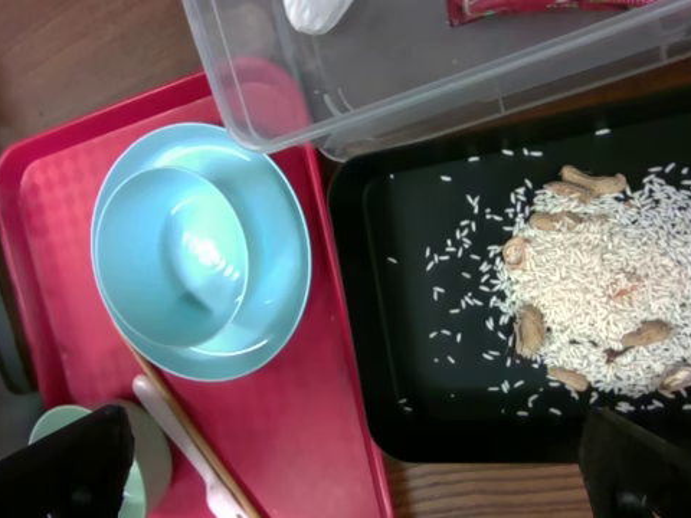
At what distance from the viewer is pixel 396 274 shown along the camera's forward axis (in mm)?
308

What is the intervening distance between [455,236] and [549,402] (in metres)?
0.118

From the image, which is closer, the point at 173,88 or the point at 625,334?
the point at 625,334

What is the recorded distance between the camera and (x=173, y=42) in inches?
13.55

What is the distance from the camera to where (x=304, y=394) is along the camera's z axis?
342mm

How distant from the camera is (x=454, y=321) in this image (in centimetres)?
29.9

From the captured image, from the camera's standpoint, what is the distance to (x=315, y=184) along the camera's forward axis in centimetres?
30.4

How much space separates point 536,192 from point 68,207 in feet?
1.198

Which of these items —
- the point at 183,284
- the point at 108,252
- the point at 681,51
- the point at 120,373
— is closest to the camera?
the point at 681,51

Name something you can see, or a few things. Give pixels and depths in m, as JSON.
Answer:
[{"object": "light blue plate", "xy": [284, 274], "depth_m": 0.323}, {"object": "light blue bowl", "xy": [173, 259], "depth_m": 0.359}]

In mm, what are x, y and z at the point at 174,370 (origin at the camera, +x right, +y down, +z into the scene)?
(-128, 84, 353)

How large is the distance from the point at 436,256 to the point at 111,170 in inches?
9.65

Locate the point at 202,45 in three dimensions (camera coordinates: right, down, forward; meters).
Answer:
(-0.067, -0.100, 0.220)

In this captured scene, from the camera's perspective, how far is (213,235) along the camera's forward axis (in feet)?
1.132

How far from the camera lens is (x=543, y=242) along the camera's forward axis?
0.890 feet

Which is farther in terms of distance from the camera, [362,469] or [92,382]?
[92,382]

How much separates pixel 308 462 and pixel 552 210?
0.246 meters

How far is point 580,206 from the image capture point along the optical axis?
10.40 inches
